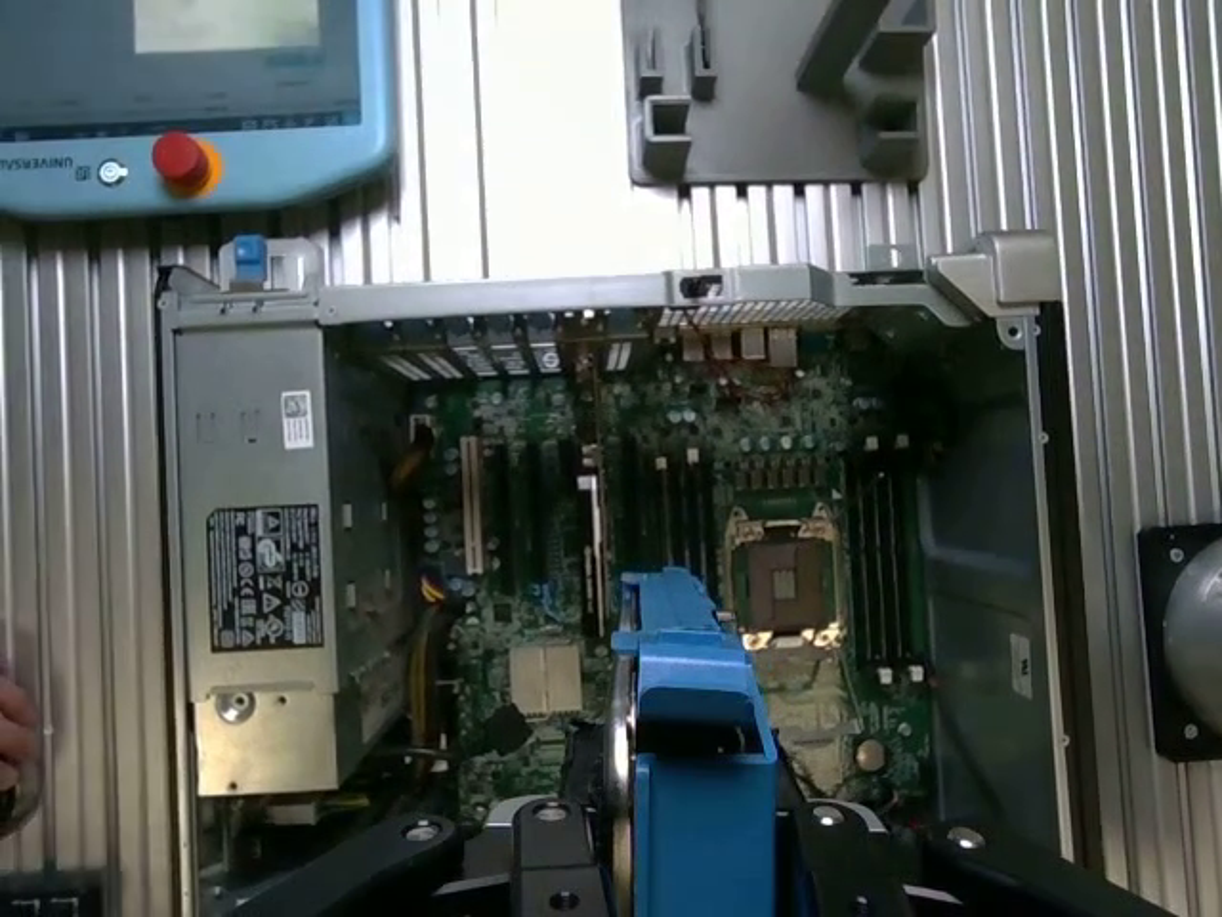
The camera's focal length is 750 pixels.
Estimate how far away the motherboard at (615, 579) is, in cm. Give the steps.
Real size ≈ 31.8 cm
Opposite edges: (421, 584), (919, 572)
Size in pixels = sqrt((919 - 421)^2 + (584 - 572)^2) = 498 px
Depth = focal length * real size / size in pixels = 750 * 31.8 / 498 = 47.9 cm
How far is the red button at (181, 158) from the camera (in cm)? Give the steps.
Real size ≈ 3.2 cm
Opposite edges: (181, 132), (181, 186)
Size in pixels = 186 - 132 = 54 px
Depth = focal length * real size / size in pixels = 750 * 3.2 / 54 = 44.4 cm
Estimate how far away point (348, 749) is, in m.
0.352
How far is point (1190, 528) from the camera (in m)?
0.511
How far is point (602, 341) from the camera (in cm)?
38.8
